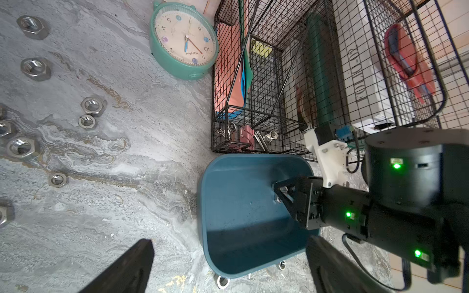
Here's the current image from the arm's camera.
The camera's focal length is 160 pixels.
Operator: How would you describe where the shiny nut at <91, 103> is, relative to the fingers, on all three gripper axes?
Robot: Left by 19.8 cm, up by 3.8 cm, forward by 17.6 cm.
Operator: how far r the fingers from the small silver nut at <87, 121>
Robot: 26.2 cm.
